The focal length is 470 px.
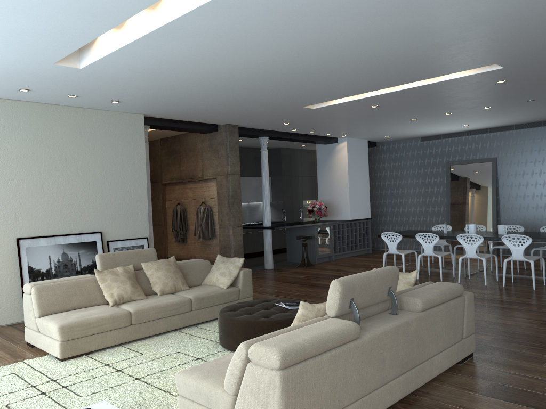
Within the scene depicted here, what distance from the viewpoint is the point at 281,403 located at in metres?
2.49

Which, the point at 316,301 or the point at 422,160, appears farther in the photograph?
the point at 422,160

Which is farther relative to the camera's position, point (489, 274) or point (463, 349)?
point (489, 274)

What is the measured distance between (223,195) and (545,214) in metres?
7.04

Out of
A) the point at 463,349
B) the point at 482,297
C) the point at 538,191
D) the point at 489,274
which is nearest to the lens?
the point at 463,349

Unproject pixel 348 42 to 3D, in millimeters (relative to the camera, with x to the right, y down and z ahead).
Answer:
(733, -1572, 4593)

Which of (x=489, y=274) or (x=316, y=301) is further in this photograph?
(x=489, y=274)

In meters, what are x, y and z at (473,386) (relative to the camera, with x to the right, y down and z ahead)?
(1.54, 1.40, 3.63)

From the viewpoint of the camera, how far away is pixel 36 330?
4.98 meters

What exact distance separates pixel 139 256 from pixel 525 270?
697 cm

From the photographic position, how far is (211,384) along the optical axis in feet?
9.56

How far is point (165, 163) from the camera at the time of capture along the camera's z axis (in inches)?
415

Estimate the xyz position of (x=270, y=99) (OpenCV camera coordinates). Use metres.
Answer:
(-0.04, -1.56, 7.03)

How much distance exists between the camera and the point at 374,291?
3444 mm

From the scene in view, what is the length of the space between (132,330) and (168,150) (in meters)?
5.98

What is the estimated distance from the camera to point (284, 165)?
13.5 metres

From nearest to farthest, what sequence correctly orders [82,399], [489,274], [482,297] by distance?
[82,399] < [482,297] < [489,274]

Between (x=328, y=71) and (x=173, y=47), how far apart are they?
1.95 meters

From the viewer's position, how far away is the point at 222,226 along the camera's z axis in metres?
9.23

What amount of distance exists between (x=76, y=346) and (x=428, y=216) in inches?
383

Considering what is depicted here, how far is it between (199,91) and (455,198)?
7.76 meters

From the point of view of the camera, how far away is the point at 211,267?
664 centimetres

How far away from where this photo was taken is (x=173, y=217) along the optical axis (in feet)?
34.3
